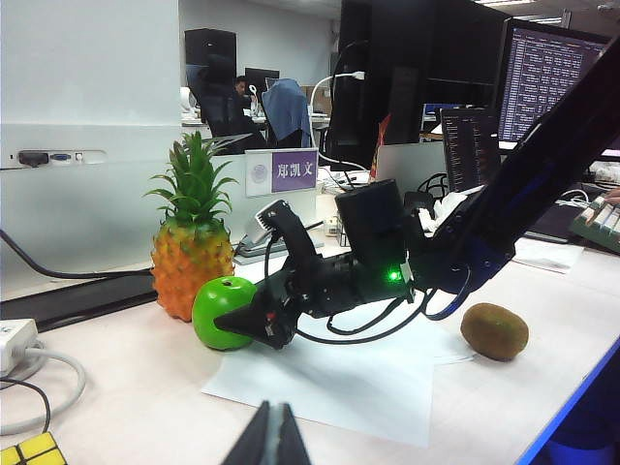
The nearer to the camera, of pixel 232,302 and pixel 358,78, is pixel 232,302.
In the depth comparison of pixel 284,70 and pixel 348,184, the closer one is pixel 348,184.
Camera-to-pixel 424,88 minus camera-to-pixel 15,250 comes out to 27.4 inches.
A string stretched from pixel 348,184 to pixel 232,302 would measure 34.1 inches.
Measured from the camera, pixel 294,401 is 16.0 inches away.
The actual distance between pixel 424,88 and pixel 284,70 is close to 191.3 inches.
